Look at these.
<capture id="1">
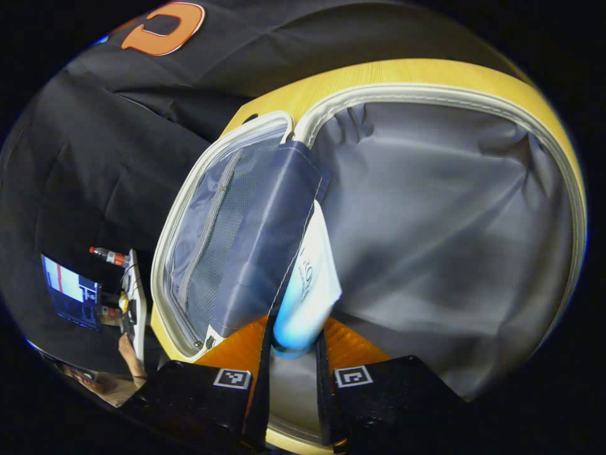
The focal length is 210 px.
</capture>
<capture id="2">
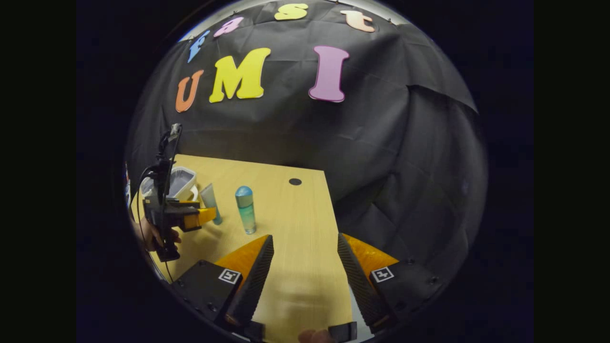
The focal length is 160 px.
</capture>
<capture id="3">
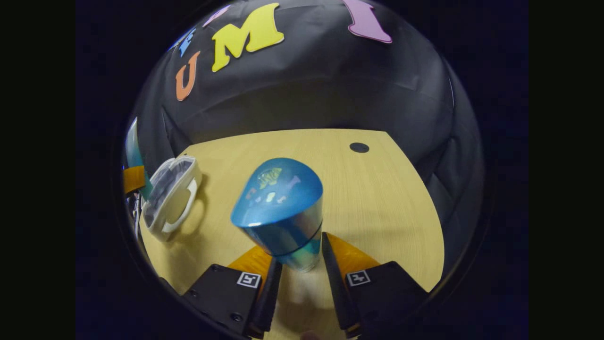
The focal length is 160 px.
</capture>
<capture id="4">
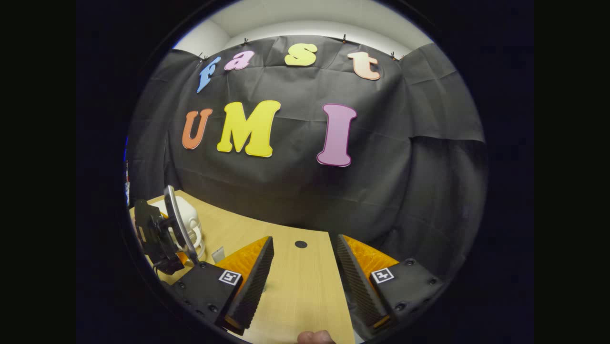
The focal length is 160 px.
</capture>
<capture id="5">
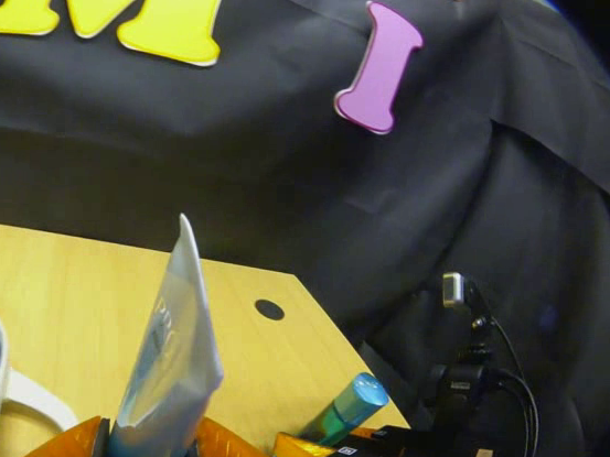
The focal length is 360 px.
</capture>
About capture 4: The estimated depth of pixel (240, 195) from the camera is 784 mm.
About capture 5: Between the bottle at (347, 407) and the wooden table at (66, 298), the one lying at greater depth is the wooden table.
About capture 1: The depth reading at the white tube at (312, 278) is 94 mm.
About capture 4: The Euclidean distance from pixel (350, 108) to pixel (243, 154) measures 596 mm.
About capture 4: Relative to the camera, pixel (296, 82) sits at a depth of 651 mm.
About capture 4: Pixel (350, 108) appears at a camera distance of 652 mm.
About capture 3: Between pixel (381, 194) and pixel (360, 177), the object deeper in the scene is pixel (360, 177).
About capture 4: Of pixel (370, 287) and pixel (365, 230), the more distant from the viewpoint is pixel (365, 230).
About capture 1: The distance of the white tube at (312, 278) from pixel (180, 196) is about 256 mm.
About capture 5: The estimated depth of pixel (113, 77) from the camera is 370 mm.
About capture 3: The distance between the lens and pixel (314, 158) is 362 mm.
